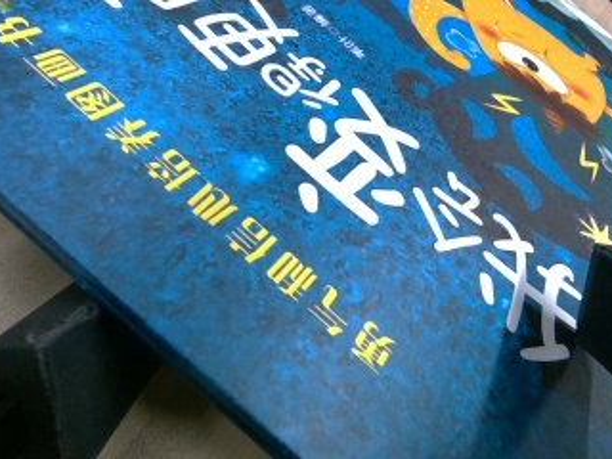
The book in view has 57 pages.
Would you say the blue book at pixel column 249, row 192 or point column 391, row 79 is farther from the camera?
point column 391, row 79
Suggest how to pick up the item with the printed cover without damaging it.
Grip it firmly but gently by its edge, keeping it closed so that the cover and pages don't bend.
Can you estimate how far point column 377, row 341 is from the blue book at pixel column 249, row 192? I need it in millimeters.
33
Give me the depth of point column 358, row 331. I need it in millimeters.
67
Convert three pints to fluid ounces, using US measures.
Three US pints equal 48 US fluid ounces.
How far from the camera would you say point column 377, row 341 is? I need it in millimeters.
67
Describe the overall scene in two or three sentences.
A dark blue book with white and yellow Chinese writing fills most of the view, appearing upside down and tilted. Part of an orange cartoon character with a big eye is visible near the top right. Black gripper parts show at the left and right edges, and a plain brownish surface lies beneath.
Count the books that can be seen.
One book.
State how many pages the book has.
57 pages.
